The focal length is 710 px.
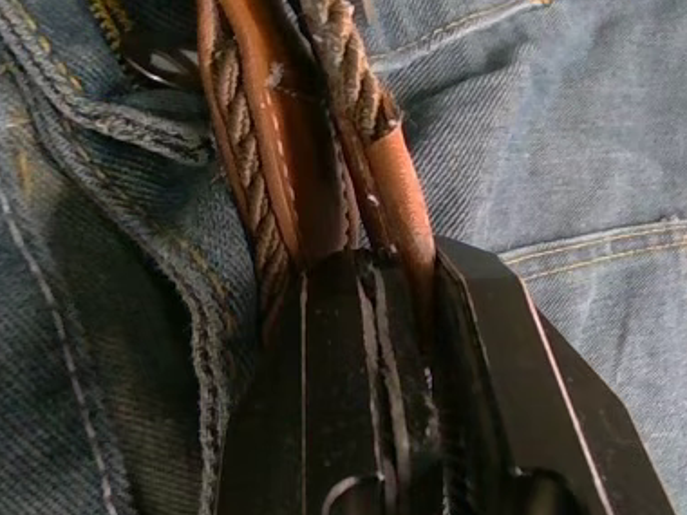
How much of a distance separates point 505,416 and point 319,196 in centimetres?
4.3

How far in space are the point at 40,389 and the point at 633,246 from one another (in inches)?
8.55

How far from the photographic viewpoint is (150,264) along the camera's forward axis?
0.364 feet

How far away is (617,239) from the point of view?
0.250 m

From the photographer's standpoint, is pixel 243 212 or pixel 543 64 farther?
pixel 543 64

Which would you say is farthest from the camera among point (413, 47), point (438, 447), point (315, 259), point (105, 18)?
point (413, 47)

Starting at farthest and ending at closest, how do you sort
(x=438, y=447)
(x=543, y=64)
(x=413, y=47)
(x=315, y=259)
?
(x=543, y=64) → (x=413, y=47) → (x=315, y=259) → (x=438, y=447)

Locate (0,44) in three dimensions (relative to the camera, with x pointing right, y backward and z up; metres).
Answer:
(-0.053, -0.108, 0.033)

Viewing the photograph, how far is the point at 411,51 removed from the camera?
0.180m

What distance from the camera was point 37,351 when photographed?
0.098m

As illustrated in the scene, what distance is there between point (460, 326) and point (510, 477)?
0.018 metres

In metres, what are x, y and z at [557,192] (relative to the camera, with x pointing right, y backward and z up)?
(0.069, -0.230, 0.021)

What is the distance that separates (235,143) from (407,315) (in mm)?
34

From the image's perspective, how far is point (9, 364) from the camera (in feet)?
0.316

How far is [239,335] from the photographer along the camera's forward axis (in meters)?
0.104

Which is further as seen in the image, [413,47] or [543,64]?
[543,64]

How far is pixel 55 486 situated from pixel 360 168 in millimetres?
59

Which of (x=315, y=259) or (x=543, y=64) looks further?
(x=543, y=64)

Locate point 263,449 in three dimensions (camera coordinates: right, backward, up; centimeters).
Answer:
(-0.7, -6.1, -1.6)

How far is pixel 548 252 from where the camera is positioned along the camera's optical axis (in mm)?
222

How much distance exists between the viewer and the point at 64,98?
0.108 m

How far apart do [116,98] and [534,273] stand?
0.141 m

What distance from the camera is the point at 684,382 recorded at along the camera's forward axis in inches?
10.23
